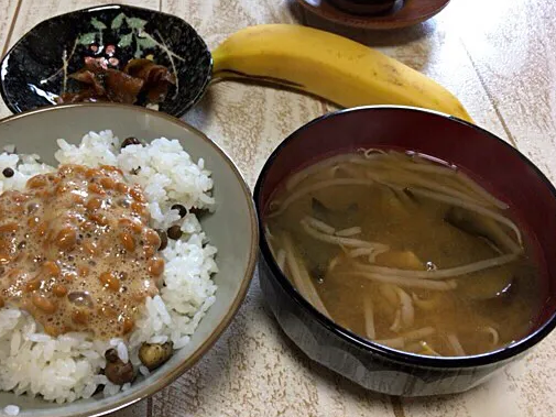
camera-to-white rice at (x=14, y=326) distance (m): 0.363
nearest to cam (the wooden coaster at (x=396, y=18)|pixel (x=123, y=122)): pixel (x=123, y=122)
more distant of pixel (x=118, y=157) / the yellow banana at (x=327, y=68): yellow banana at (x=327, y=68)
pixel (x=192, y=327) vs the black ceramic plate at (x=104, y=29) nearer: pixel (x=192, y=327)
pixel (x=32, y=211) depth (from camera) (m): 0.384
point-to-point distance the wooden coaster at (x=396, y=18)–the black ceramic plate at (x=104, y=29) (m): 0.158
